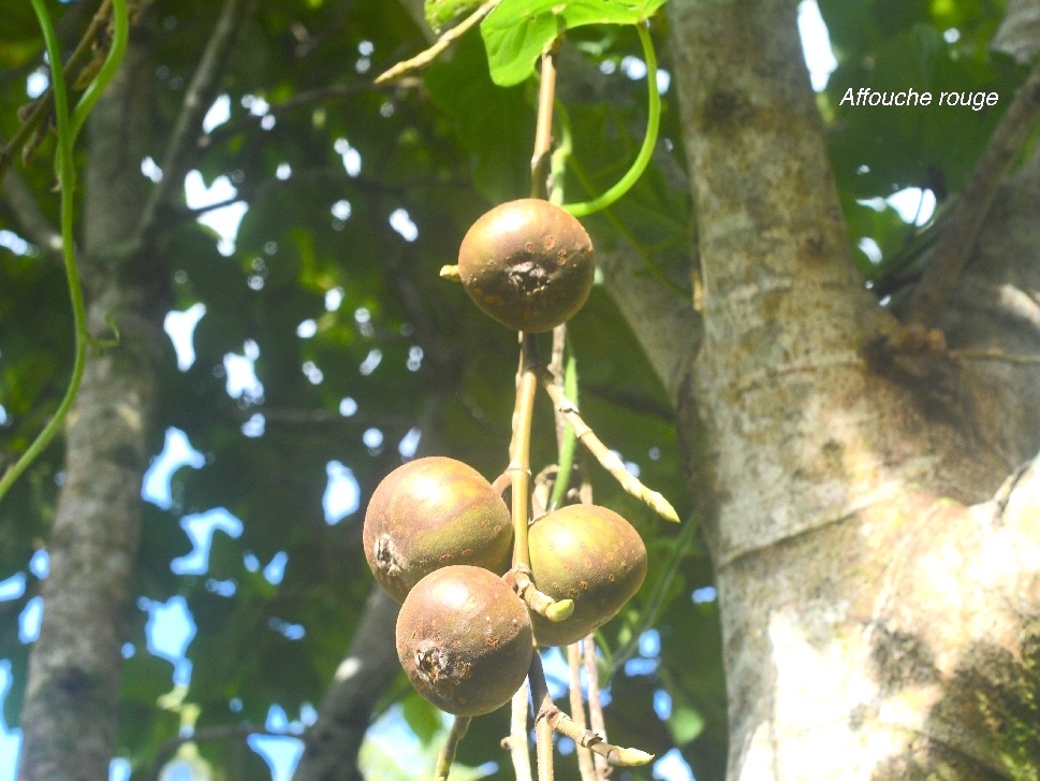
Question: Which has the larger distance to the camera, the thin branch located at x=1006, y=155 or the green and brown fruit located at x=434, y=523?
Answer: From the camera's viewpoint, the farther of the thin branch located at x=1006, y=155 and the green and brown fruit located at x=434, y=523 is the thin branch.

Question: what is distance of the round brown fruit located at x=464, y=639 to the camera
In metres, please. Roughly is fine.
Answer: Along the camera's viewing axis, the round brown fruit located at x=464, y=639 is 0.35m out.

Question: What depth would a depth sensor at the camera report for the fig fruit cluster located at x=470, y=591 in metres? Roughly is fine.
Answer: Relative to the camera, the fig fruit cluster located at x=470, y=591 sits at a depth of 0.35m.

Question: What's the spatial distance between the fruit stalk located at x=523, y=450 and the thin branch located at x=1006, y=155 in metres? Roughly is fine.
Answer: Going straight from the fruit stalk located at x=523, y=450 to the thin branch located at x=1006, y=155 covers 0.25m.

